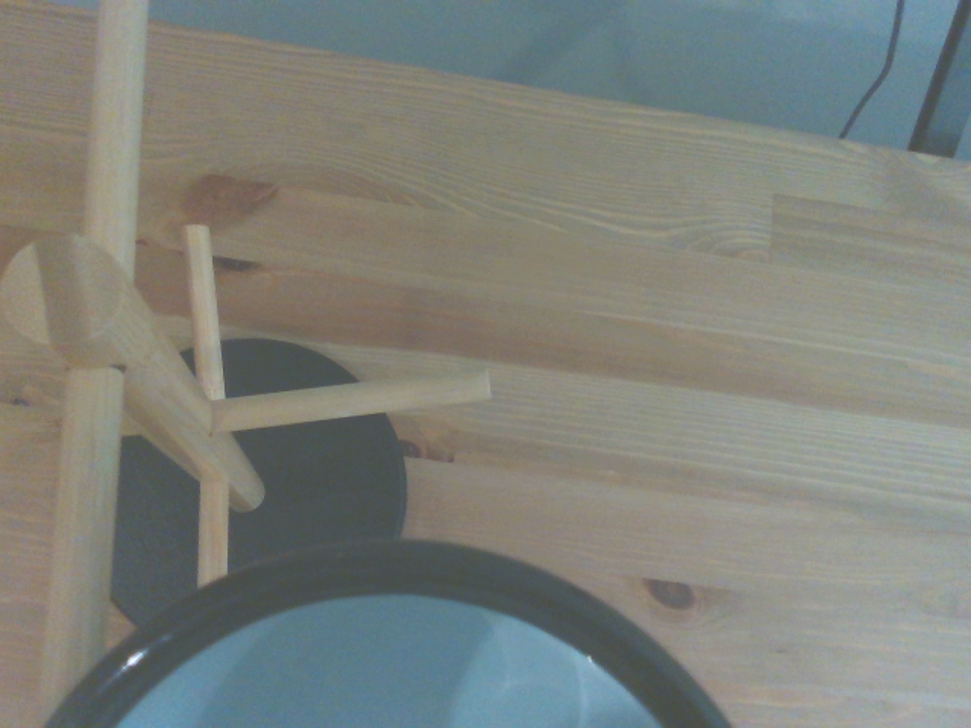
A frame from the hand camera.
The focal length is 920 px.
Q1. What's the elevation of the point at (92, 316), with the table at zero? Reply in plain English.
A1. It's 0.325 meters up.

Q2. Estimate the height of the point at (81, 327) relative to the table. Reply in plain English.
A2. Its height is 0.325 meters.

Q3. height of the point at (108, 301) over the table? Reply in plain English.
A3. Its height is 0.325 meters.

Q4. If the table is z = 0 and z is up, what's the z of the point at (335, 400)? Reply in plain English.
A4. It's 0.217 meters up.

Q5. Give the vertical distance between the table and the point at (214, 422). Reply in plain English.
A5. It's 0.213 meters up.

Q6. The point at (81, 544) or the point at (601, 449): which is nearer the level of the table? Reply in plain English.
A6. The point at (601, 449) is lower.

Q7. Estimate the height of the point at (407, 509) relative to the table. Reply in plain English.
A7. Its height is 0.000 meters.

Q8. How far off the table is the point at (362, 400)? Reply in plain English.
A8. Its height is 0.218 meters.

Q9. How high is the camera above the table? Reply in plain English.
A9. It's 0.479 meters up.

